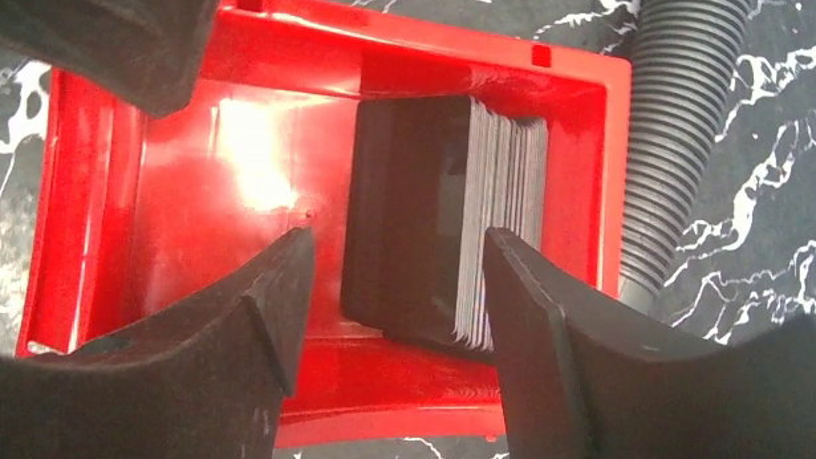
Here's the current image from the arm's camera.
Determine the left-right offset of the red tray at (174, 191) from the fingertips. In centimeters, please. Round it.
Just about 8 centimeters left.

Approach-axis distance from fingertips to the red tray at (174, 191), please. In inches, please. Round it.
2 inches in the pointing direction.

